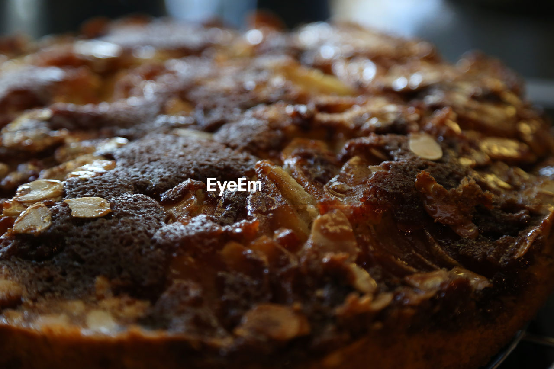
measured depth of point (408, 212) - 254 millimeters.
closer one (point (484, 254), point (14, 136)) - Point (484, 254).
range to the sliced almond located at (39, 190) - 262 millimeters.
